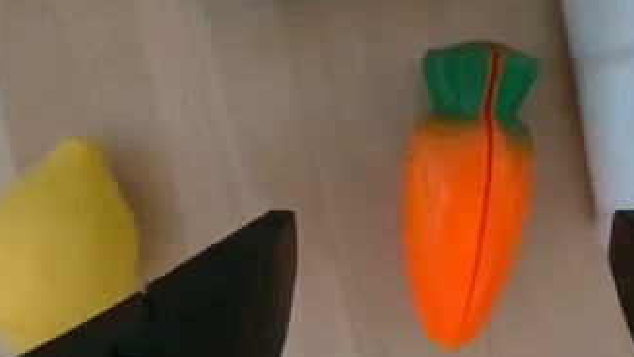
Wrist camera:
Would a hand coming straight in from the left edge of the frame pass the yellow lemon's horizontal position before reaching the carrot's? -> Yes
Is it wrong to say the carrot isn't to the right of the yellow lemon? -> Yes
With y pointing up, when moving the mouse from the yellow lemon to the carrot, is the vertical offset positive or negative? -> Positive
